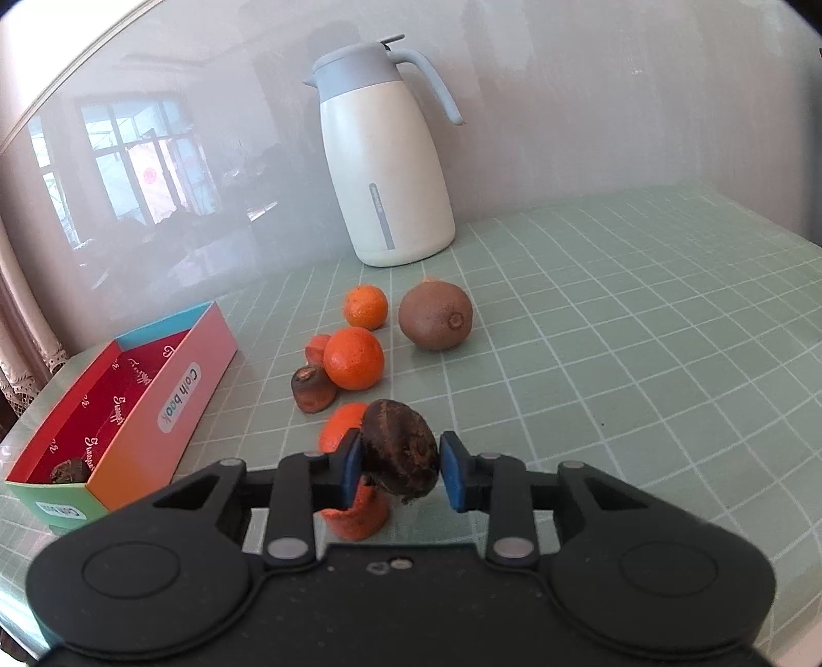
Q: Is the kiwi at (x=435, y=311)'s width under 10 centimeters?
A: yes
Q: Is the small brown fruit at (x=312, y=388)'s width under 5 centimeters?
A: yes
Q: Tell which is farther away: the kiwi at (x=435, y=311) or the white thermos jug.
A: the white thermos jug
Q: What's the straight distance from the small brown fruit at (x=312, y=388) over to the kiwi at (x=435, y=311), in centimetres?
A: 9.3 centimeters
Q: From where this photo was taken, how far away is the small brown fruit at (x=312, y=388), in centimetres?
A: 24.1 centimeters
